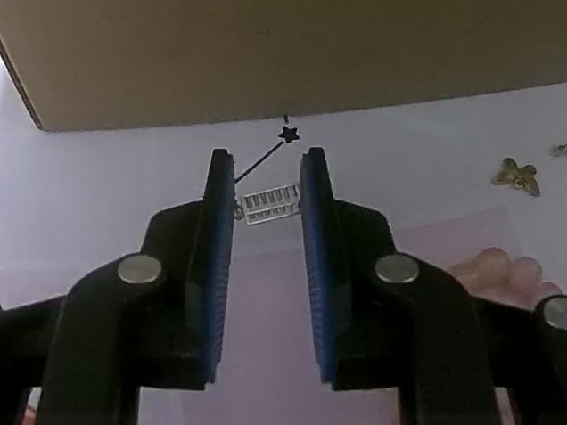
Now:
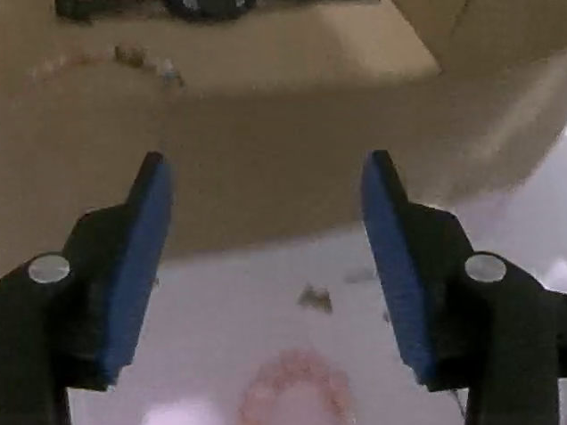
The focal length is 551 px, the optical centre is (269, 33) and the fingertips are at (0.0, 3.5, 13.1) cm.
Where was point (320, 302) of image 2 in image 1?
[523, 182]
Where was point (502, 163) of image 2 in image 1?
out of view
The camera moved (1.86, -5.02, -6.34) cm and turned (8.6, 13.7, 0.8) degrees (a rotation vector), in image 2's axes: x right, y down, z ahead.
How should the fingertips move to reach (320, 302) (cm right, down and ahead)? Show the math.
Same point in image 1: (523, 182)
Lens distortion: too large to triangulate
Depth ≈ 21.7 cm
Right of the camera ≈ 2.2 cm
Down from the camera ≈ 11.6 cm
From the fingertips = (right, down, depth) - fingertips = (2.2, 11.6, 21.7) - (0.0, 3.5, 13.1) = (2.2, 8.1, 8.6) cm
Between the fingers? no
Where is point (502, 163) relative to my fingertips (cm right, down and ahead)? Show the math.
Same point in image 1: out of view, so can't triangulate
Depth ≈ 26.0 cm
Right of the camera ≈ 12.0 cm
Down from the camera ≈ 6.7 cm
From the fingertips = (right, down, depth) - fingertips = (12.0, 6.7, 26.0) - (0.0, 3.5, 13.1) = (12.0, 3.2, 12.9) cm
Between the fingers? no
